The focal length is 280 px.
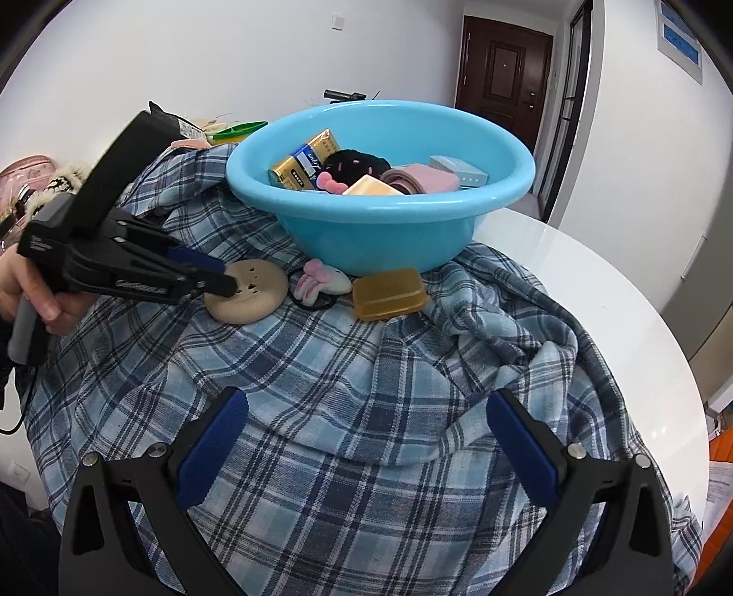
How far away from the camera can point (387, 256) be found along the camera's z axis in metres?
0.229

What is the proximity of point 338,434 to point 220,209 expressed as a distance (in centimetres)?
29.9

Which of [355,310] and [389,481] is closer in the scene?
[389,481]

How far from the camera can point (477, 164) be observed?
0.299 meters

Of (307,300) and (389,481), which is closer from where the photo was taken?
(389,481)

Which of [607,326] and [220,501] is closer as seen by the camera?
[220,501]

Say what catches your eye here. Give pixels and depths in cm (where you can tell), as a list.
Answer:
- pink-eared bunny hair tie (318,282)
- white round table (597,284): 30.6 cm
- plaid cloth (366,348): 21.4 cm
- amber box (389,293): 22.7 cm
- blue basin (380,215): 15.6 cm
- tan round disc (256,298): 22.9 cm

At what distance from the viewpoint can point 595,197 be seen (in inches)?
40.53

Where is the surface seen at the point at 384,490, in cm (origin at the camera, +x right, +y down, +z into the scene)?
(1.1, 11.3, 13.9)

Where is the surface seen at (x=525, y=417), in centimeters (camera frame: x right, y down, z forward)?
(5.5, 4.1, 8.0)

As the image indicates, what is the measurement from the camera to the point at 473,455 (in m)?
0.149

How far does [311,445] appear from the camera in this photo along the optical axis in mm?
146

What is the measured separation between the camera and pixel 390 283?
0.769 ft

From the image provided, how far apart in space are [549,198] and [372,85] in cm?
177.6

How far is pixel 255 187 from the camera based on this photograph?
17.8 centimetres

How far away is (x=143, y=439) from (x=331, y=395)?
149mm

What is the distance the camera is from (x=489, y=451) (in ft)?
0.476

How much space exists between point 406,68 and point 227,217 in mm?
2201
